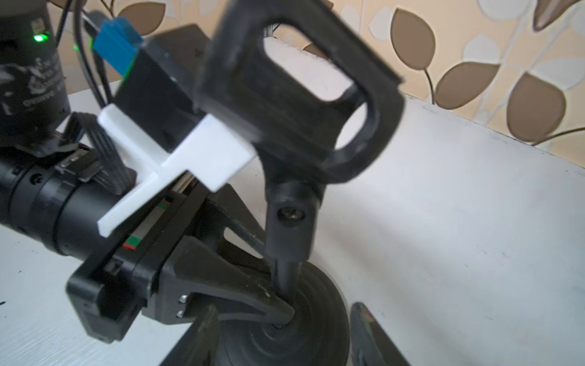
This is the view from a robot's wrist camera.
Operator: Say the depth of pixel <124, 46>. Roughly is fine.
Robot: 8 centimetres
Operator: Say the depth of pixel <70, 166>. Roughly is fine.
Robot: 12 centimetres
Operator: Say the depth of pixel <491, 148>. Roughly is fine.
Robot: 38 centimetres
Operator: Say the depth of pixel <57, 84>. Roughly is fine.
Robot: 12 centimetres
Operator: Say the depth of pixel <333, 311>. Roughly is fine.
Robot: 20 centimetres
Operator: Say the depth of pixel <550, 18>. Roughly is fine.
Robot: 34 centimetres
